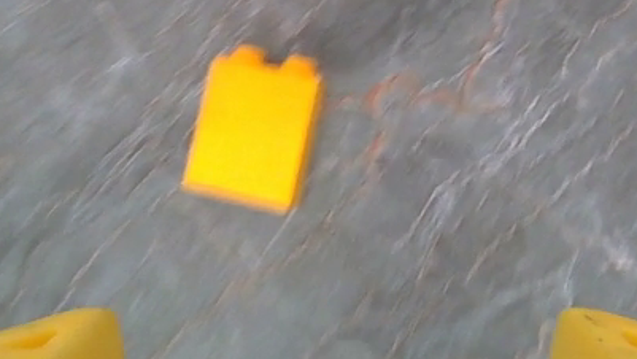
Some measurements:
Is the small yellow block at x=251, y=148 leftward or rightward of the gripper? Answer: left
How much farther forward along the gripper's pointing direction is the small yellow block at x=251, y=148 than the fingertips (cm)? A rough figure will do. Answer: 8 centimeters
